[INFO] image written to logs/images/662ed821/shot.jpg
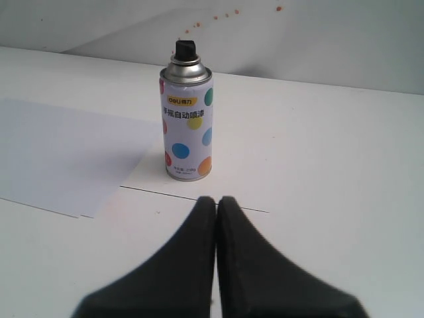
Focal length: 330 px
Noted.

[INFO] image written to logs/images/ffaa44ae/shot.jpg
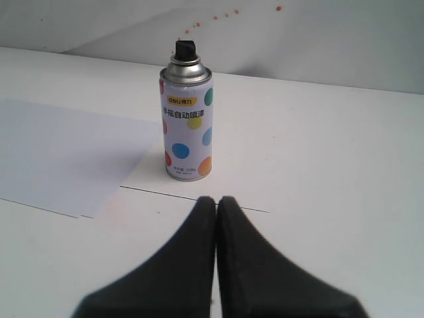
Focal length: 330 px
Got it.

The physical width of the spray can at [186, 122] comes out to 5.9 cm.
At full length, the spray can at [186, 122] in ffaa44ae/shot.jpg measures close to 16.7 cm.
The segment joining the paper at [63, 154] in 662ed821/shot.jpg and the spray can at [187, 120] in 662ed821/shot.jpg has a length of 20.0 cm.
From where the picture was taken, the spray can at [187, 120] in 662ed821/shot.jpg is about 36.3 cm away.
